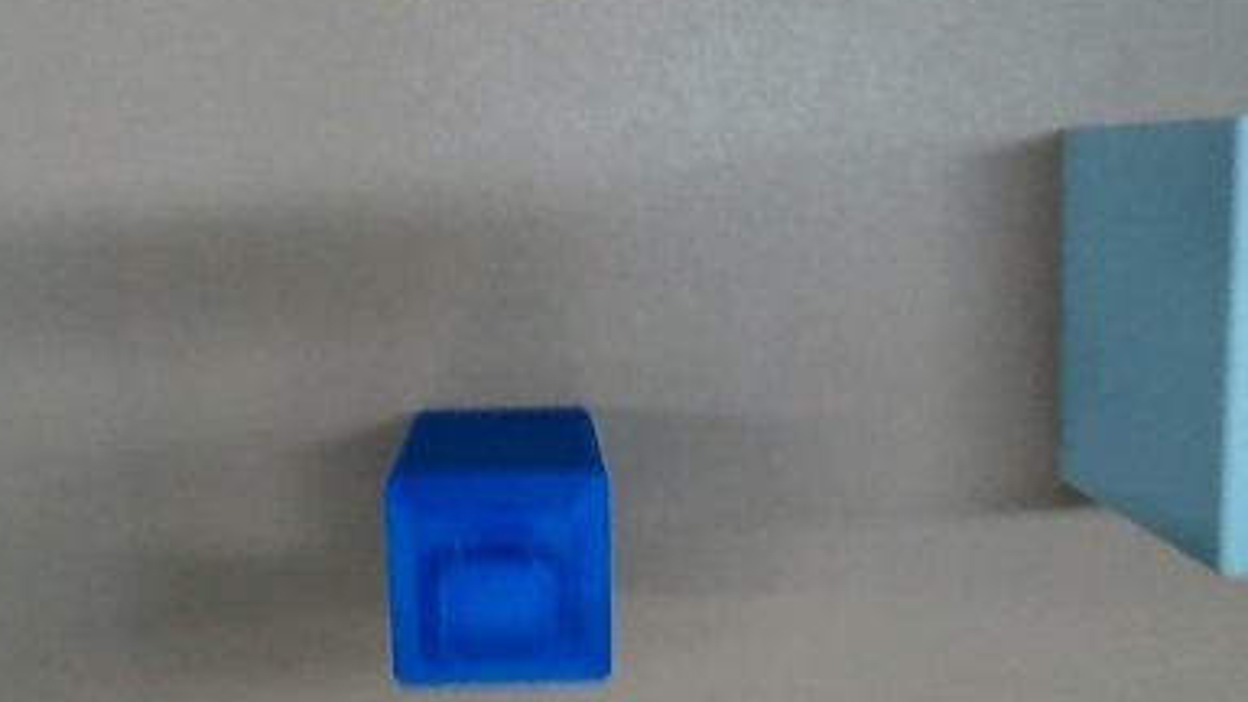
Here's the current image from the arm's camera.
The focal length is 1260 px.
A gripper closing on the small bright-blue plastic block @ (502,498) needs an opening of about 4.4cm.
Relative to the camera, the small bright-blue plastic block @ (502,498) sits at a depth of 24.8cm.
